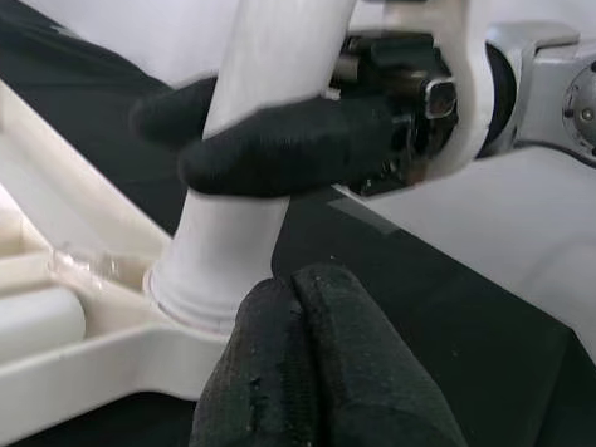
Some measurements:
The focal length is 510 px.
[INFO] the point at x=491, y=84 depth from viewpoint: 19.6 centimetres
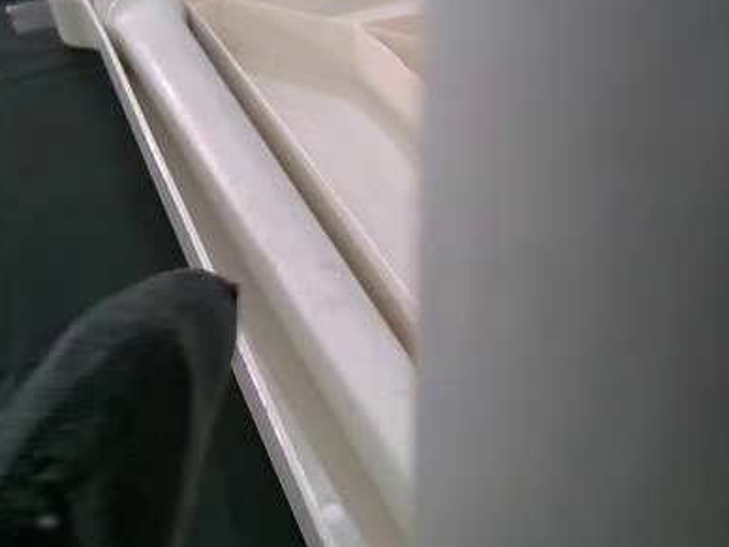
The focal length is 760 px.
[INFO] the point at x=217, y=25 depth from viewpoint: 43.0 centimetres
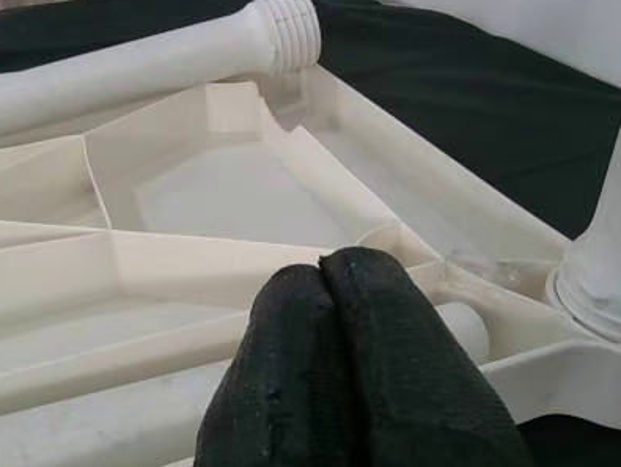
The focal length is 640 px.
[INFO] the point at x=411, y=323 depth from viewpoint: 7.4 centimetres
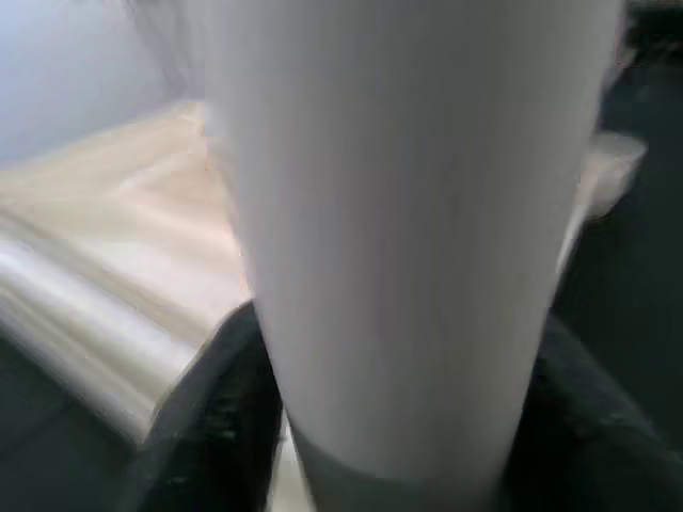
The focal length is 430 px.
[INFO] the point at x=141, y=296 depth from viewpoint: 25.8 centimetres
